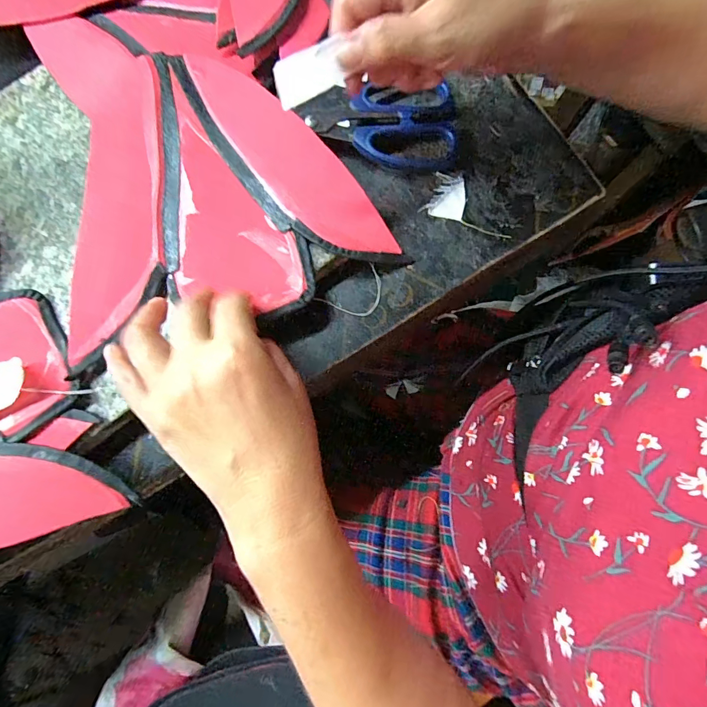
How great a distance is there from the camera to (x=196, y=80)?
30.4 cm

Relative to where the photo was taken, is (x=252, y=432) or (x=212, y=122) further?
(x=212, y=122)

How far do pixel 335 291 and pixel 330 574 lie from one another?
0.604 ft

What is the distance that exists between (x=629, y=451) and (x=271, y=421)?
0.196m

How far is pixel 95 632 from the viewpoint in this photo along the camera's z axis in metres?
0.524

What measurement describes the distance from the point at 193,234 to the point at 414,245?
0.158 m

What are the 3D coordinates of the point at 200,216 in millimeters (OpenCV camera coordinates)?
(-106, -95, 285)

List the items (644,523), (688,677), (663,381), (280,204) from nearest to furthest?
(688,677) < (644,523) < (663,381) < (280,204)

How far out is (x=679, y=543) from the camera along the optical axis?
182 mm

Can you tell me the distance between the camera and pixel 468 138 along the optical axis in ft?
1.037

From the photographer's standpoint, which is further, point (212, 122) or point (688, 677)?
point (212, 122)

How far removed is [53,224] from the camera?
297 mm

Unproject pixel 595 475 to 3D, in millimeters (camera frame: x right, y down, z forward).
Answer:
(141, 71, 235)

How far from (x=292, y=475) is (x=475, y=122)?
0.295m

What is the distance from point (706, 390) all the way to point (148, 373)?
0.922 ft

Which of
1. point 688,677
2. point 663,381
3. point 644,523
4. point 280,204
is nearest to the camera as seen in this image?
point 688,677

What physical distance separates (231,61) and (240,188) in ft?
0.368

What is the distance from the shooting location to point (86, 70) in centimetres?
31.8

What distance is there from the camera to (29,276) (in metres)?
0.289

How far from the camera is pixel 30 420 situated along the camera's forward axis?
259 millimetres

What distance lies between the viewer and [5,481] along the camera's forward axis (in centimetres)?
25.1

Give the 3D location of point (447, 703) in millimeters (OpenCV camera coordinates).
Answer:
(50, 185, 213)

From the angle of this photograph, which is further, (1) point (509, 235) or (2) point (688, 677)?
(1) point (509, 235)
